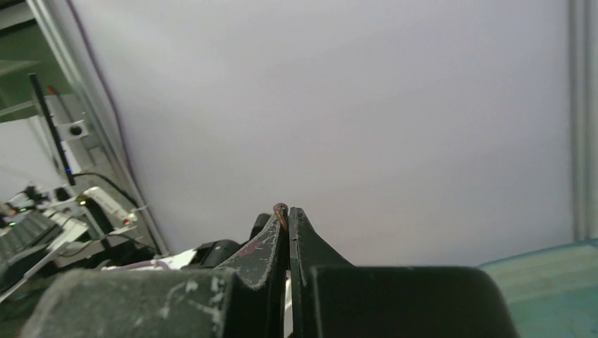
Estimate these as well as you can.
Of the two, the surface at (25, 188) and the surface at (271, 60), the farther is the surface at (25, 188).
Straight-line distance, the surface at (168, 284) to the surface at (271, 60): 665 mm.
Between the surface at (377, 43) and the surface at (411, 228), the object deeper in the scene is the surface at (411, 228).
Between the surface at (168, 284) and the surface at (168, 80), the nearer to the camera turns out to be the surface at (168, 284).
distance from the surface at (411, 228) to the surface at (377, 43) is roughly 442 mm
